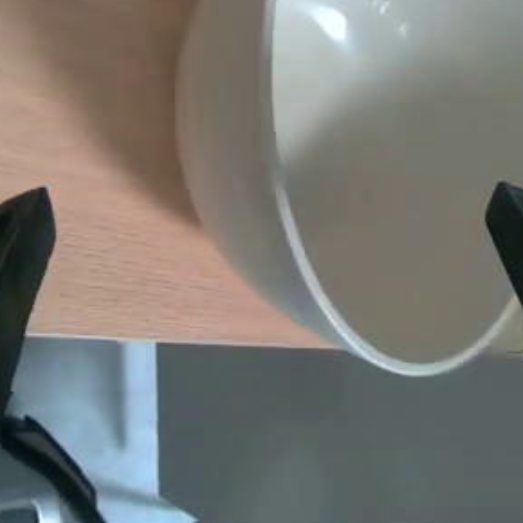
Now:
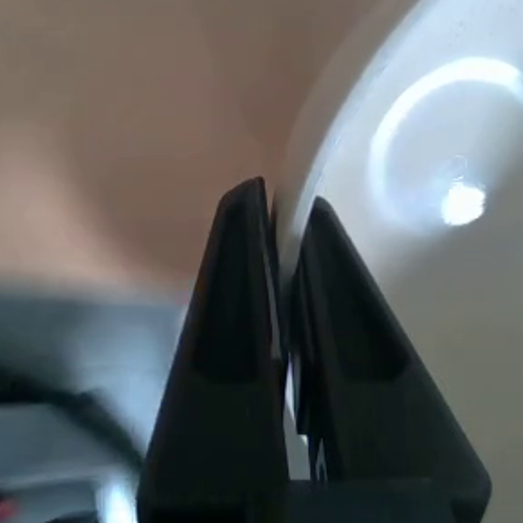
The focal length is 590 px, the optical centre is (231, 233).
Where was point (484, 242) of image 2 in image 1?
[370, 299]
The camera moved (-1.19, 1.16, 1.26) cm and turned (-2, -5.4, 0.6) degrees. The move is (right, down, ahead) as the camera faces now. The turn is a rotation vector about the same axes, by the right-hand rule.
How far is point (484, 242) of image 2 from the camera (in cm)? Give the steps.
In image 1: (370, 299)
Lens distortion: small
Corrected for the turn = (370, 299) rotated by (2, 5.4, -0.6) degrees = (430, 278)
Shift in x = 430 − 484 = -54 px
Pixels from centre = 430 − 231 = 199 px
Depth = (focal length × move right − pixels from centre × move ahead) ÷ shift = (590 × (-1.19) − 199 × 1.26) ÷ (-54) = (-702.1 − 250.74) ÷ (-54) = -952.84 ÷ (-54) = 17.6 cm
